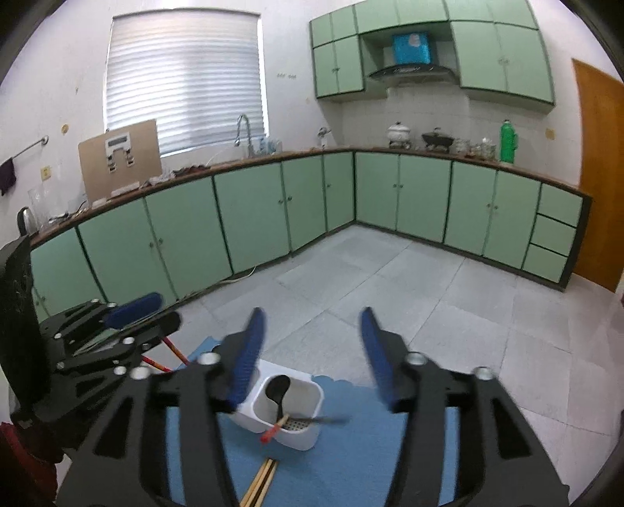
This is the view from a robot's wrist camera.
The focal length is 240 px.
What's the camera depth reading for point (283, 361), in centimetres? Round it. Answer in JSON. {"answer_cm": 100}
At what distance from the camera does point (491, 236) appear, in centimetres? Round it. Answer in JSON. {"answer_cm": 144}
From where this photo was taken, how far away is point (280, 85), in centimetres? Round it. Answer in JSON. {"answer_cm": 188}
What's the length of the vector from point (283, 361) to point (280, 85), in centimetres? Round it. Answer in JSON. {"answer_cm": 231}
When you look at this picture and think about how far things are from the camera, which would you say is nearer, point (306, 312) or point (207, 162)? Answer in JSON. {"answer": "point (306, 312)"}
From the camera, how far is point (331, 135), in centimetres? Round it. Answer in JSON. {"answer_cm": 252}
